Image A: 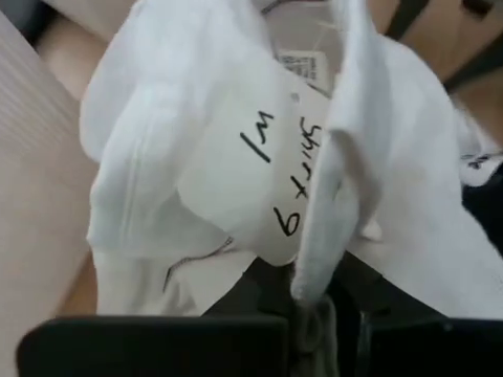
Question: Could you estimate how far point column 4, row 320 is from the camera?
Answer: Approximately 200 mm.

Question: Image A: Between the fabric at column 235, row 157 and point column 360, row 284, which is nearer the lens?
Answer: Point column 360, row 284.

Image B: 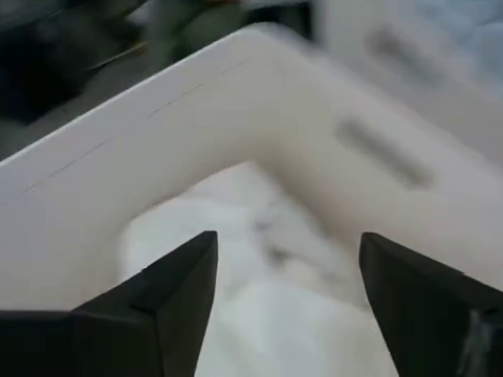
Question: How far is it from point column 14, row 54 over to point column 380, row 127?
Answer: Approximately 2543 mm.

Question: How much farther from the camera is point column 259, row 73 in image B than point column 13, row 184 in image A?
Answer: 137 mm.

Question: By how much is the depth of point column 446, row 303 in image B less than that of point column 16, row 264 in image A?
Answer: 132 mm.

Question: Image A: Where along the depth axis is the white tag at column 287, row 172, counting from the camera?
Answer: Approximately 97 mm.

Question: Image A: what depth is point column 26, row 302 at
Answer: Approximately 214 mm.

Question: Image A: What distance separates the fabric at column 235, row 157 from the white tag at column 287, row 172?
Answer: Approximately 16 mm.

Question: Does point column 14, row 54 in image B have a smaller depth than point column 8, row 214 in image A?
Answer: No.

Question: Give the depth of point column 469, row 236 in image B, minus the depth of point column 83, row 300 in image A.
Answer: -44 mm.

